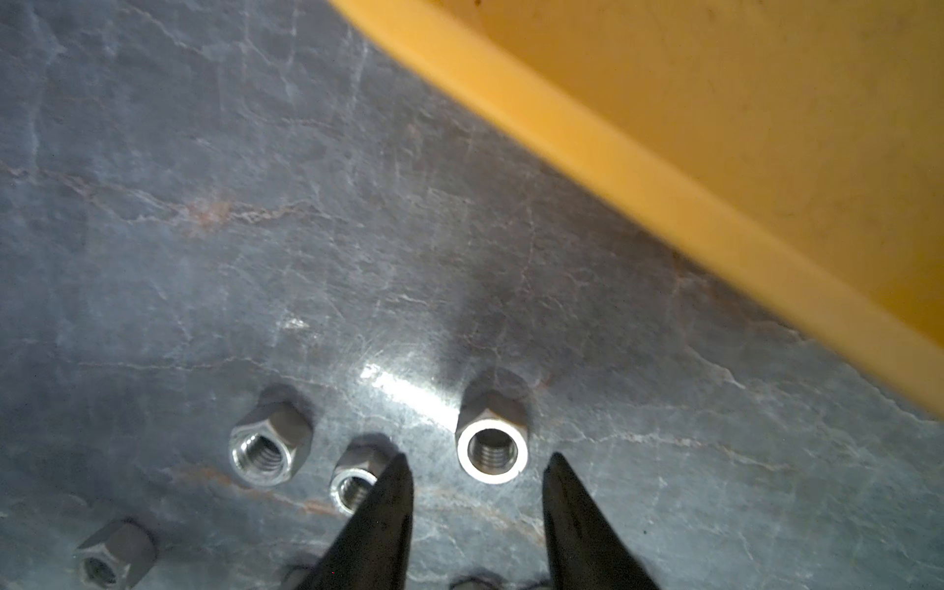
1. Gripper's leading side when heading for the nut at [270, 439], camera view: left or right?
Options: right | left
left
2. Would the yellow storage box at [749, 121] be cut away before the middle if you cropped the photo bit by bit from its left side?
Options: yes | no
no
